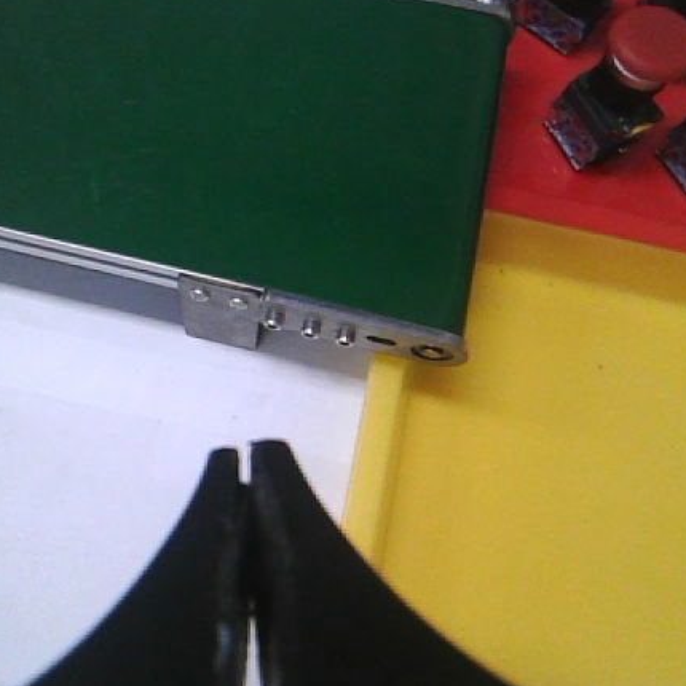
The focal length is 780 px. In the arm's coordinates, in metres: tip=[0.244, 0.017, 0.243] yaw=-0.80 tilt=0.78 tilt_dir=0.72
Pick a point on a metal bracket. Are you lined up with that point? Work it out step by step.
Metal bracket: at (220, 311)
Going straight down, the gripper lands at: (237, 597)
Offset right in the image ≈ -0.006 m
Offset up in the image ≈ 0.105 m
Image right, in the arm's axes = (cos(yaw), sin(yaw)) = (cos(-0.80), sin(-0.80)) = (0.697, -0.717)
Image up, in the arm's axes = (-sin(yaw), cos(yaw)) = (0.717, 0.697)
Move = offset right · image right + offset up · image up = -0.006 · (0.697, -0.717) + 0.105 · (0.717, 0.697) = (0.071, 0.077) m
Goal = tip + move = (0.244, 0.017) + (0.071, 0.077) = (0.315, 0.094) m
Distance to move = √(0.071² + 0.077²) = 0.105 m
Lined up (within 0.02 m)? 0.105 ≥ 0.02, so no
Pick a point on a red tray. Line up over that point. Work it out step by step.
Red tray: at (627, 198)
Going straight down, the gripper lands at: (237, 597)
Offset right in the image ≈ 0.195 m
Offset up in the image ≈ 0.181 m
Image right, in the arm's axes = (cos(yaw), sin(yaw)) = (cos(-0.80), sin(-0.80)) = (0.697, -0.717)
Image up, in the arm's axes = (-sin(yaw), cos(yaw)) = (0.717, 0.697)
Move = offset right · image right + offset up · image up = 0.195 · (0.697, -0.717) + 0.181 · (0.717, 0.697) = (0.266, -0.014) m
Goal = tip + move = (0.244, 0.017) + (0.266, -0.014) = (0.510, 0.003) m
Distance to move = √(0.266² + (-0.014)²) = 0.266 m
Lined up before moving (within 0.02 m)? 0.266 ≥ 0.02, so no
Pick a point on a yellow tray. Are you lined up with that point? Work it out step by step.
Yellow tray: at (554, 490)
Going straight down, the gripper lands at: (237, 597)
Offset right in the image ≈ 0.137 m
Offset up in the image ≈ 0.040 m
Image right, in the arm's axes = (cos(yaw), sin(yaw)) = (cos(-0.80), sin(-0.80)) = (0.697, -0.717)
Image up, in the arm's axes = (-sin(yaw), cos(yaw)) = (0.717, 0.697)
Move = offset right · image right + offset up · image up = 0.137 · (0.697, -0.717) + 0.040 · (0.717, 0.697) = (0.124, -0.070) m
Goal = tip + move = (0.244, 0.017) + (0.124, -0.070) = (0.368, -0.053) m
Distance to move = √(0.124² + (-0.070)²) = 0.142 m
Lined up (within 0.02 m)? 0.142 ≥ 0.02, so no
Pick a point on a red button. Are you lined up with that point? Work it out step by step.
Red button: at (653, 40)
Going straight down, the gripper lands at: (237, 597)
Offset right in the image ≈ 0.175 m
Offset up in the image ≈ 0.210 m
Image right, in the arm's axes = (cos(yaw), sin(yaw)) = (cos(-0.80), sin(-0.80)) = (0.697, -0.717)
Image up, in the arm's axes = (-sin(yaw), cos(yaw)) = (0.717, 0.697)
Move = offset right · image right + offset up · image up = 0.175 · (0.697, -0.717) + 0.210 · (0.717, 0.697) = (0.273, 0.021) m
Goal = tip + move = (0.244, 0.017) + (0.273, 0.021) = (0.517, 0.038) m
Distance to move = √(0.273² + 0.021²) = 0.274 m
Lined up (within 0.02 m)? 0.274 ≥ 0.02, so no
